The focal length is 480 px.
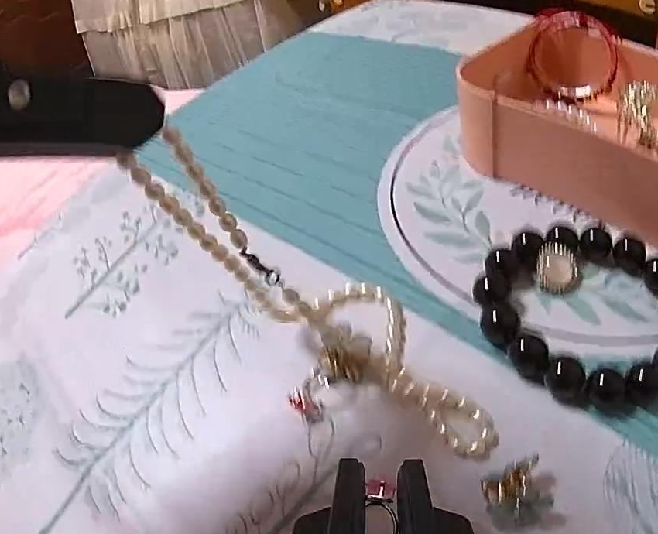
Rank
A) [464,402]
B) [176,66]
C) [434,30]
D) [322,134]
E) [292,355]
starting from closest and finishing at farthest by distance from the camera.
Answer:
1. [464,402]
2. [292,355]
3. [322,134]
4. [434,30]
5. [176,66]

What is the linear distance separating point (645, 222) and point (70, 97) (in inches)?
8.81

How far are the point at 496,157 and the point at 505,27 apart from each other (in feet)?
0.852

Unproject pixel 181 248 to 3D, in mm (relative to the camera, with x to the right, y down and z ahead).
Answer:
(-76, -11, 238)

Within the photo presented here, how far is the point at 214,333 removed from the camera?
194 millimetres

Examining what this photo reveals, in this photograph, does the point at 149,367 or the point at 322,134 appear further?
the point at 322,134

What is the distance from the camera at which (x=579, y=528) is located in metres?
0.114

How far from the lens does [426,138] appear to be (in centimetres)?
27.5

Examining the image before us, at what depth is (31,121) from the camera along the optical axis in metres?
0.090

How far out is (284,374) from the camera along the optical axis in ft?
0.563

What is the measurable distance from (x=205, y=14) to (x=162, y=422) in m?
1.629

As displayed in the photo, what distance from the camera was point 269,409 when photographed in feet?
0.534

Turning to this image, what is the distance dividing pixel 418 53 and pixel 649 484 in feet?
1.182

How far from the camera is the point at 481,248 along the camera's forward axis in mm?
206

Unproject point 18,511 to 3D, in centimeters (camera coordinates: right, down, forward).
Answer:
(-14.0, 9.6, 15.4)

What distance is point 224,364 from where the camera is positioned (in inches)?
7.13

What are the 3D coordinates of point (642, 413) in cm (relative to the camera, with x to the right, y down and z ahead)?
(11.2, 4.8, 13.6)

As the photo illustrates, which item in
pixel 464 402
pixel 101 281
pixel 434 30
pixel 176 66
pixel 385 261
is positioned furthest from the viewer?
pixel 176 66

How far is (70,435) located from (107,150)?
0.134m

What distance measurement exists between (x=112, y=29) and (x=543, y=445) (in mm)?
2426

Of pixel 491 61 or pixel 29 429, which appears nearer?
pixel 29 429

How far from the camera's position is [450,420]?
149 mm

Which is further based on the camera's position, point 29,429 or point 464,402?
point 29,429
